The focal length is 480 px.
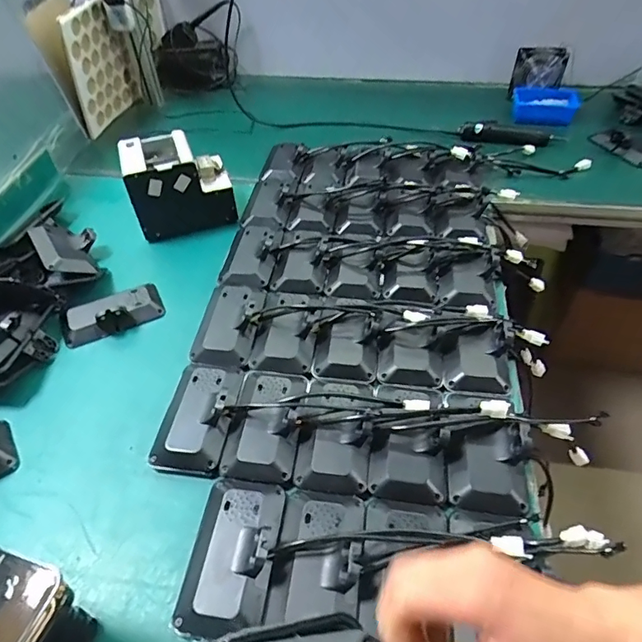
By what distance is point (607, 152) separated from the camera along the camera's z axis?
1.052 metres

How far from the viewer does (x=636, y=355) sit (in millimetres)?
1512

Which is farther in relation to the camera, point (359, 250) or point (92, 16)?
point (92, 16)

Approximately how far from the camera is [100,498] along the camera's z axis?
1.928ft

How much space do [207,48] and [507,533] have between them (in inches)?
54.05

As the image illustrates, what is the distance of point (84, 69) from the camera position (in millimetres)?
1112

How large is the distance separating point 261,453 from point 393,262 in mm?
396

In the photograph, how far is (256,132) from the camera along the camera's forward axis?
1243 millimetres

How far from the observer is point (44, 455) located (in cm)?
62.7

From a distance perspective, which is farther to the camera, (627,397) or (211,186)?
(627,397)

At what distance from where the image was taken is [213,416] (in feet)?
1.997

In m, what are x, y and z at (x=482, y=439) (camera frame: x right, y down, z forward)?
(0.200, 0.147, 0.591)

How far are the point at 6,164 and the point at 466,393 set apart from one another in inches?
38.30

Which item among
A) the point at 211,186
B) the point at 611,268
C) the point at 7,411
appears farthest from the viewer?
the point at 611,268

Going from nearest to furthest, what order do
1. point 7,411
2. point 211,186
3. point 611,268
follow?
1. point 7,411
2. point 211,186
3. point 611,268

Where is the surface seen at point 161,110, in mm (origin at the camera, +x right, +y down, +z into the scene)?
(-447, -591, 1340)

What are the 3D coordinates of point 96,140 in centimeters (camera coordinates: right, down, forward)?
(-57.5, -46.3, 122.4)

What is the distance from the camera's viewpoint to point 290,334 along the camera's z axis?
0.707 meters

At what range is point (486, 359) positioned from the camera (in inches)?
26.69

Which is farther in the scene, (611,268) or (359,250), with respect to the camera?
(611,268)

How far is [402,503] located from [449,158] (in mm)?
716

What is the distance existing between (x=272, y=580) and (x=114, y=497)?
0.224m

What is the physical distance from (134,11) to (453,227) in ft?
3.050
